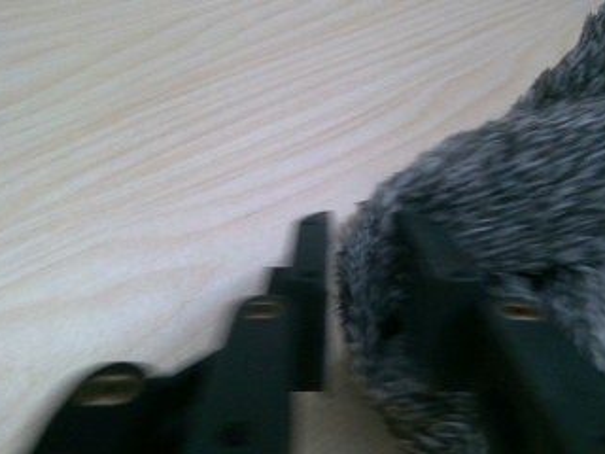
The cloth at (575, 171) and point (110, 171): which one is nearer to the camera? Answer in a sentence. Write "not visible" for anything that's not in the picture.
That's the cloth at (575, 171).

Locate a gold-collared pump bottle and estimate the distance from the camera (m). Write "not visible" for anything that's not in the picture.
not visible

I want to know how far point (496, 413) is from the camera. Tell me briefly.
Around 0.062 meters.

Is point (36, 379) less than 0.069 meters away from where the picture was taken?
nope

